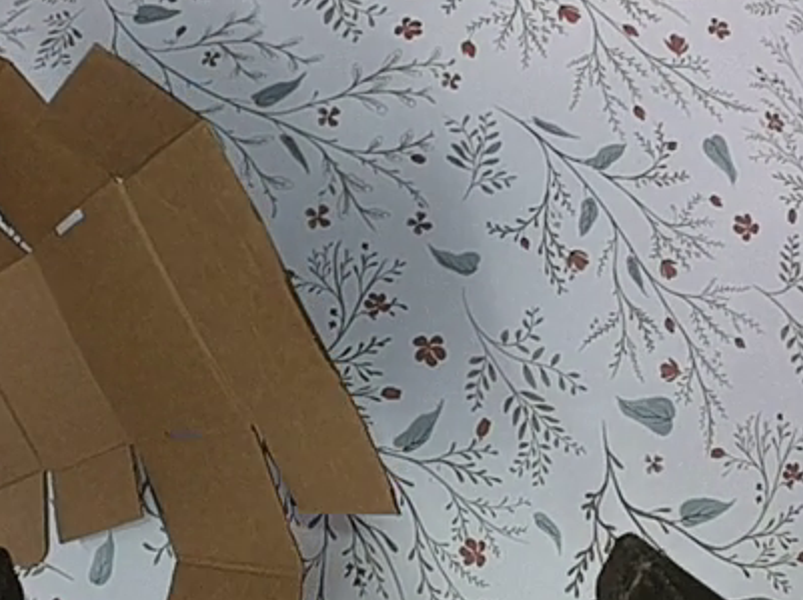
In a right-to-left scan of the image, is the cardboard seen at (141, 333) met before or after the midpoint?
=> after
Hit the cardboard seen at (141, 333) sideways toward the nearest side edge of the frame. Which way is that, right or left?
=> left
